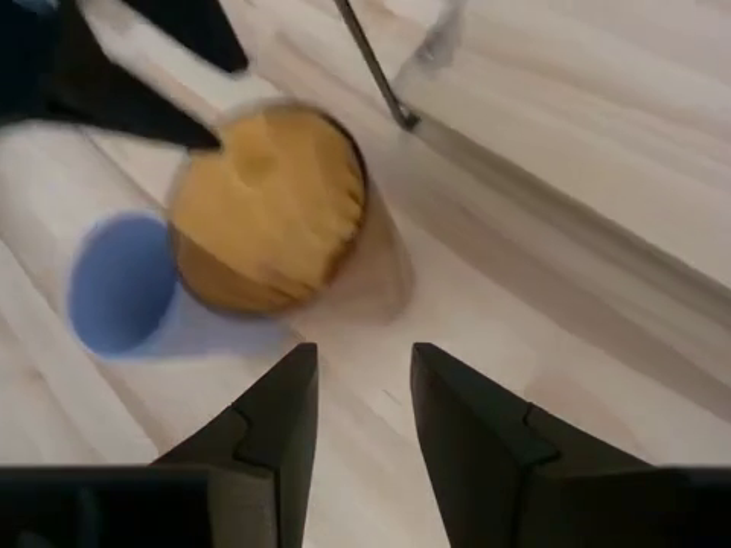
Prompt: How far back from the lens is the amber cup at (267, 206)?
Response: About 17.2 cm

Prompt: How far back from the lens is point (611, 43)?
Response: About 28.0 cm

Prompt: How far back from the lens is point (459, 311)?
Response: About 31.8 cm

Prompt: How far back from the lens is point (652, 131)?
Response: About 26.5 cm

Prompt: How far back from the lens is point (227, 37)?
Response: About 17.4 cm

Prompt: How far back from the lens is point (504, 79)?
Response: About 29.3 cm

